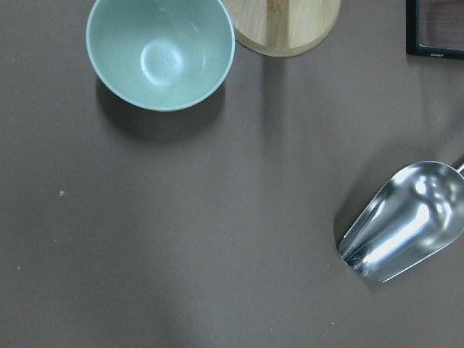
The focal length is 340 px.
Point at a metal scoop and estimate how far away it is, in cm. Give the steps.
Pixel: (413, 217)
Edge pixels: (385, 184), (431, 255)
Apparent size = √((431 − 385)² + (255 − 184)²) = 85 px
Real size ≈ 9.4 cm
Depth = focal length × real size ÷ apparent size = 340 × 9.4 ÷ 85 = 37.6 cm
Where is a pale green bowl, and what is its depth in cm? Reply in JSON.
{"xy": [162, 54], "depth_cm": 35.4}
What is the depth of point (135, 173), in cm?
35.3
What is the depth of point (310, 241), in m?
0.375
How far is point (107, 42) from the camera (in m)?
0.320
